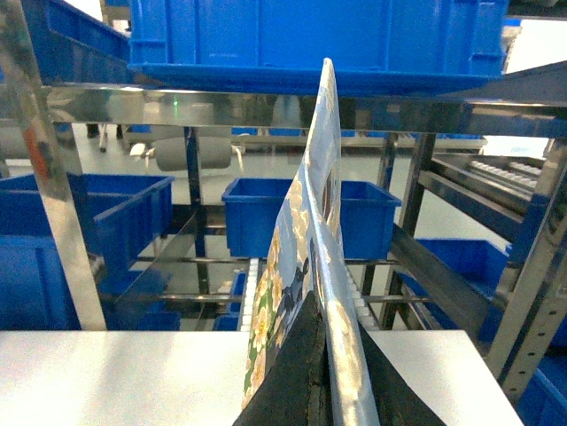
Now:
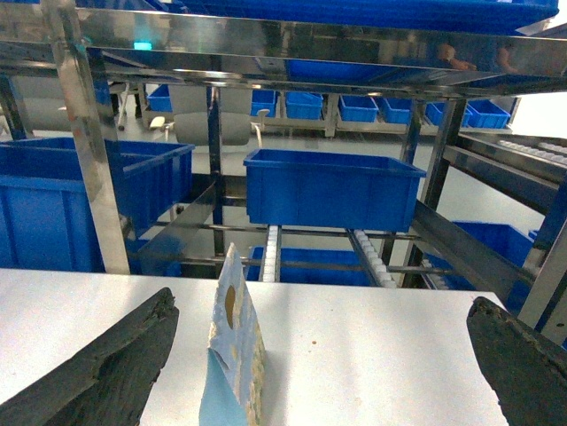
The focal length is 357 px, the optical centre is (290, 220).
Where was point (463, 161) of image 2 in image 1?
[437, 188]
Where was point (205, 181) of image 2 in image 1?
[186, 213]
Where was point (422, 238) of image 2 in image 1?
[400, 263]
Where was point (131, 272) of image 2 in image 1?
[108, 326]
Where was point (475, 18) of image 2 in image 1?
[428, 85]
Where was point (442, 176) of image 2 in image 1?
[418, 200]
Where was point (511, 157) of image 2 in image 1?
[480, 185]
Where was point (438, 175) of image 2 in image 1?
[414, 198]
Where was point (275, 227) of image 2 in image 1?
[255, 261]
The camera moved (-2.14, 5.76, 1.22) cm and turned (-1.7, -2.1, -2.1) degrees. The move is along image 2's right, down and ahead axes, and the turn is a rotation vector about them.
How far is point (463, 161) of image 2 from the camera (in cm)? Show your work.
Same point in image 1: (437, 188)
Lens distortion: small
With the camera's turn undone = (437, 188) rotated by (1.7, 2.1, 2.1) degrees = (454, 182)
Disparity in y = 182 - 161 = 21 px
Pixels from centre = 182 - 220 = -38 px
Depth = (focal length * move down - pixels from centre * move ahead) / disparity = (357 * 5.76 - (-38) * 1.22) / 21 = (2056.32 - (-46.36)) / 21 = 2102.68 / 21 = 100.1 cm
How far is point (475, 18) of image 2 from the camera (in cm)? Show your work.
Same point in image 1: (428, 85)
Lens distortion: small
With the camera's turn undone = (428, 85) rotated by (1.7, 2.1, 2.1) degrees = (450, 76)
Disparity in y = 76 - 18 = 58 px
Pixels from centre = 76 - 220 = -144 px
Depth = (focal length * move down - pixels from centre * move ahead) / disparity = (357 * 5.76 - (-144) * 1.22) / 58 = (2056.32 - (-175.68)) / 58 = 2232 / 58 = 38.5 cm
